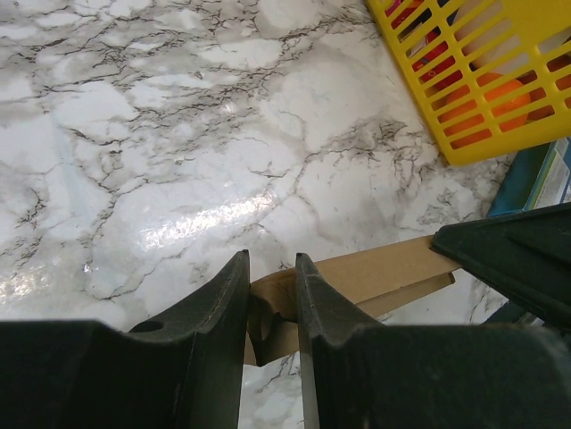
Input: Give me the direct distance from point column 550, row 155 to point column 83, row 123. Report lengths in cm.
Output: A string stretched from point column 550, row 155 to point column 83, row 123 would measure 47.0 cm.
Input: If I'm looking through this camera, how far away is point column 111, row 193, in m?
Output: From the lens, point column 111, row 193 is about 0.202 m away.
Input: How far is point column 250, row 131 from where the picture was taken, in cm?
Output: The depth of point column 250, row 131 is 25.8 cm.
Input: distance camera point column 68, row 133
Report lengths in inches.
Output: The camera sees point column 68, row 133 at a depth of 7.8 in.
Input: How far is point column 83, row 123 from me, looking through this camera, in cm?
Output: Relative to the camera, point column 83, row 123 sits at a depth of 20.4 cm.
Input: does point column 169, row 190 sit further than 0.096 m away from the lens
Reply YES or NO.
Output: YES.
